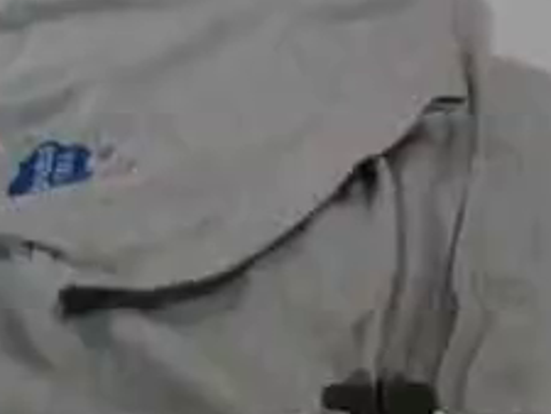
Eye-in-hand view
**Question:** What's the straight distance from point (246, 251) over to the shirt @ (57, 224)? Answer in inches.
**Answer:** 3.3

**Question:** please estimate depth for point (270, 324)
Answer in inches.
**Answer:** 11.1

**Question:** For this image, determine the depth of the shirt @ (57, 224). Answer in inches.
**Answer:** 13.3

